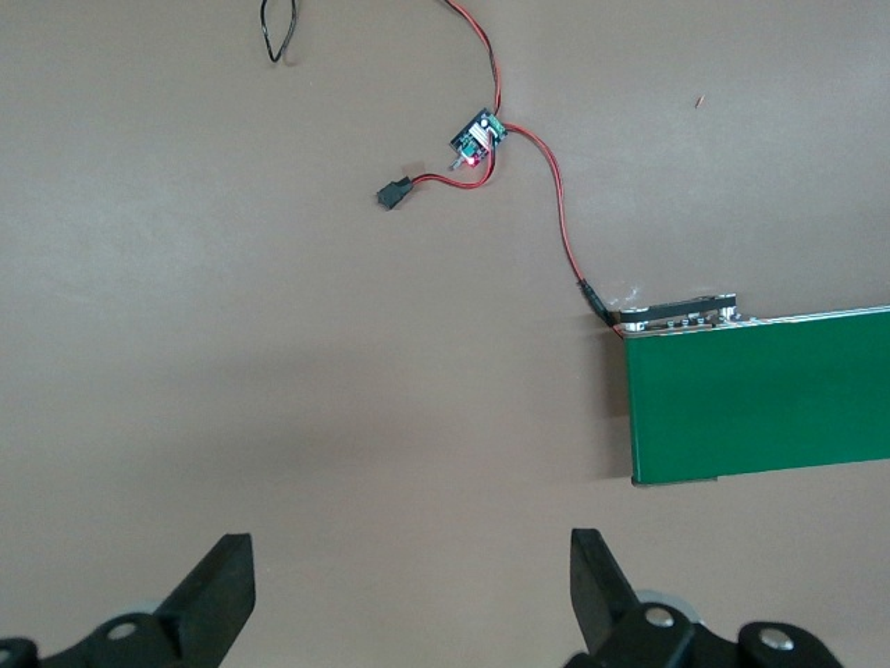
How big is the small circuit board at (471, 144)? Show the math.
True size ≈ 6.6 cm
Opposite edges: (450, 167), (497, 119)
Size in pixels = √((497 - 450)² + (167 - 119)²) = 67 px
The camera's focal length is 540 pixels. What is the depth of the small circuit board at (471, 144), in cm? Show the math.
Distance from the camera = focal length · true size / size in pixels = 540 · 6.6 / 67 = 53.2 cm
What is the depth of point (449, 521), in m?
0.620
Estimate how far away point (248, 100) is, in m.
0.549
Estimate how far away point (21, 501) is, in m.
0.627
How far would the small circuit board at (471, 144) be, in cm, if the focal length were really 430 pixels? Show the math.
Distance from the camera = focal length · true size / size in pixels = 430 · 6.6 / 67 = 42.4 cm
